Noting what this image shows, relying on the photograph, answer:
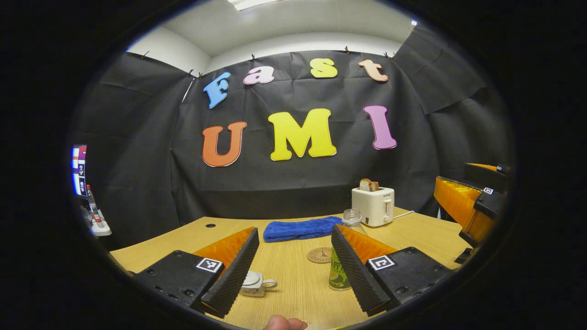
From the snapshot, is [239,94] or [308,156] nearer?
[308,156]

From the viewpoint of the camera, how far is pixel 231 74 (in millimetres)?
841

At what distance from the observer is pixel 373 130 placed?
68.9cm

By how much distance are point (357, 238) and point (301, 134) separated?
69.9cm

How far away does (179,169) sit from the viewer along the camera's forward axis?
76.2cm

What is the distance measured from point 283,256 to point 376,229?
0.350m

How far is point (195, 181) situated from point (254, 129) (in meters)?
0.514

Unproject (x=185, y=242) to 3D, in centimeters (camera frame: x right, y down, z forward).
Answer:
(-41.1, 31.6, 37.1)

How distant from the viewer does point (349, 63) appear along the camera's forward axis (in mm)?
774

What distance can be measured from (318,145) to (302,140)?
0.286 ft

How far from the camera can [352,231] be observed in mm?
127

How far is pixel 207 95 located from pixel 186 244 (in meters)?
1.106

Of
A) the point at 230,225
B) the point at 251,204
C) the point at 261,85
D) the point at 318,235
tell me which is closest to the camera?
the point at 318,235

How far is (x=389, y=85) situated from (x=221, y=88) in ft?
3.887

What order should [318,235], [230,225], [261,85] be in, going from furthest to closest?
1. [261,85]
2. [230,225]
3. [318,235]

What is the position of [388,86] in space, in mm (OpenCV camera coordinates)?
(622, -611, 666)

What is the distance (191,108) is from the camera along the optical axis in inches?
31.81

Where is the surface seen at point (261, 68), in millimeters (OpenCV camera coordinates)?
(-245, -854, 831)

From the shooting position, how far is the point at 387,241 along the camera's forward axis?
1.092ft

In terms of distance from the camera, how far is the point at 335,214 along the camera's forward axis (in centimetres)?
70.7

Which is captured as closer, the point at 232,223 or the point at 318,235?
the point at 318,235

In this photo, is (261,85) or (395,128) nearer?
(395,128)

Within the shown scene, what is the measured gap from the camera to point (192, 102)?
81.6 centimetres
